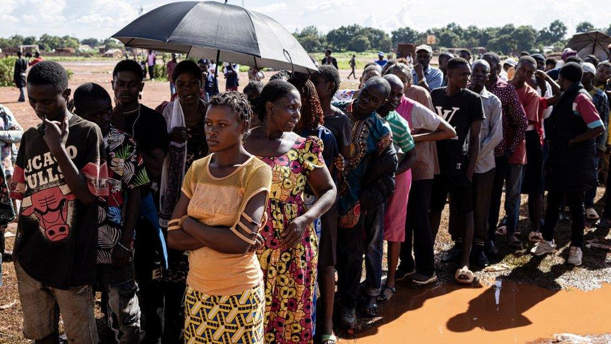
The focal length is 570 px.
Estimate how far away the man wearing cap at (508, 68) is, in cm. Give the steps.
Endpoints: (512, 57), (504, 79)
True span ≈ 37.5 cm
Apparent span = √((512 - 504)² + (79 - 57)²) = 23 px
Distance from the camera = focal length · true span / apparent span = 570 · 37.5 / 23 = 929.3 cm
